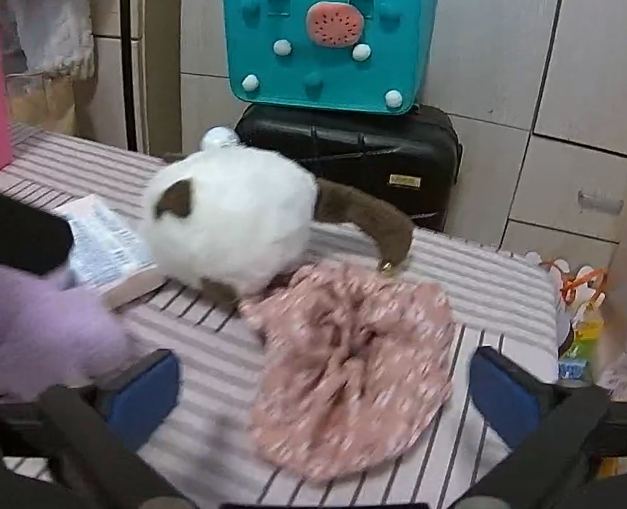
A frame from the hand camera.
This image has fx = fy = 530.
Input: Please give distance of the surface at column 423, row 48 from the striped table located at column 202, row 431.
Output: A straight line from the surface at column 423, row 48 to the striped table located at column 202, row 431 would be 29.4 inches long.
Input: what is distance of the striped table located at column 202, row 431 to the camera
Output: From the viewpoint of this photo, the striped table located at column 202, row 431 is 7.7 inches away.
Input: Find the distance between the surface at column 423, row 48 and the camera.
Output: Along the camera's viewing axis, the surface at column 423, row 48 is 31.2 inches out.
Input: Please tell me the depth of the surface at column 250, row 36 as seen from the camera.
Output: The distance between the lens and the surface at column 250, row 36 is 30.6 inches.
